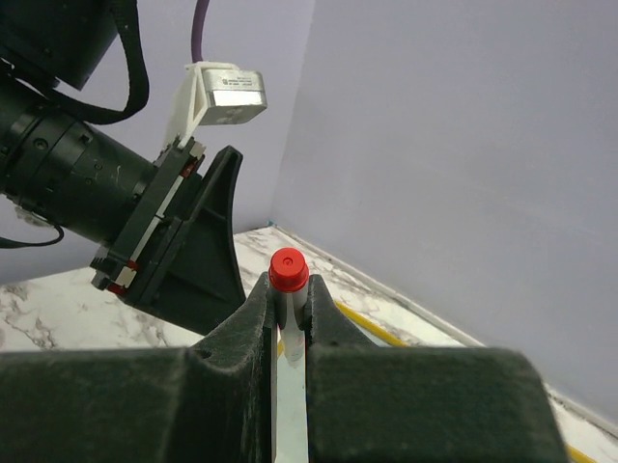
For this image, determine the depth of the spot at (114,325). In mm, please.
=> I'd estimate 458 mm.
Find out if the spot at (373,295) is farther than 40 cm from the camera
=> Yep.
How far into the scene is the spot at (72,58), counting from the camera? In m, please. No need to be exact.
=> About 0.18 m.
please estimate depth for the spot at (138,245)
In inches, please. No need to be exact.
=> The camera is 8 in from the spot at (138,245).
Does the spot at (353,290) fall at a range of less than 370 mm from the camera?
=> Nope.
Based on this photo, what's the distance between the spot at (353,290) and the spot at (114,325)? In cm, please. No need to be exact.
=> It's about 39 cm.
